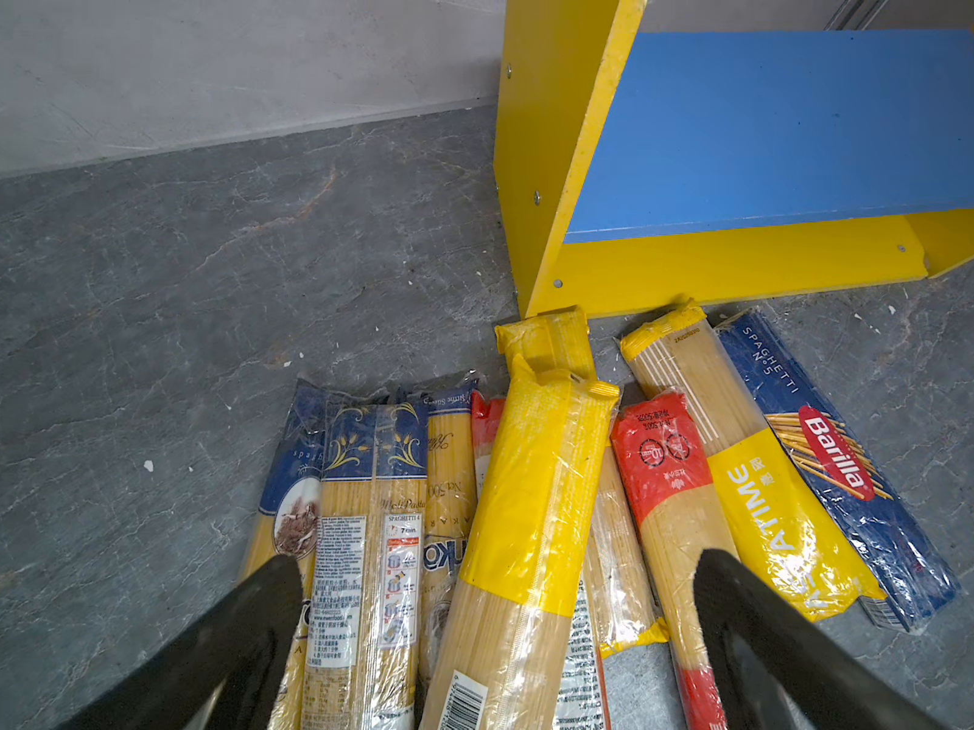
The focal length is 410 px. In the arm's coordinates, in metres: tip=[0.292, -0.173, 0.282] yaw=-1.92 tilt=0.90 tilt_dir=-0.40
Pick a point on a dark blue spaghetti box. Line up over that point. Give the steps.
Dark blue spaghetti box: pixel (847, 482)
Spot straight below the gripper: (475, 558)
Gap right in the image: about 0.316 m
Gap up in the image: about 0.051 m
Image right, in the arm's axes = (cos(yaw), sin(yaw)) = (cos(-1.92), sin(-1.92)) = (-0.342, -0.940)
Image up, in the arm's axes = (-sin(yaw), cos(yaw)) = (0.940, -0.342)
Move = gap right * image right + gap up * image up = 0.316 * (-0.342, -0.940) + 0.051 * (0.940, -0.342) = (-0.060, -0.314) m
New position = tip + move = (0.292, -0.173) + (-0.060, -0.314) = (0.232, -0.487) m
Length of the move = sqrt((-0.060)^2 + (-0.314)^2) = 0.320 m
Lined up before moving (within 0.02 m)? 0.320 >= 0.02, so no
